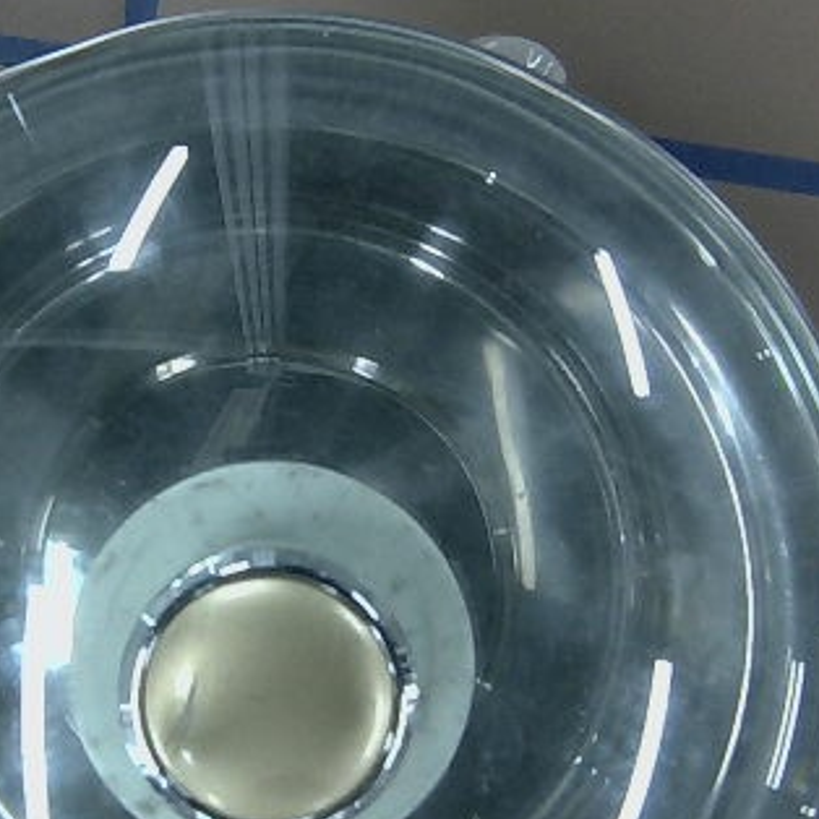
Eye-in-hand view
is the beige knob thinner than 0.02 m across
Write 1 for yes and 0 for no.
0
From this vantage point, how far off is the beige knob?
Approximately 0.178 m.
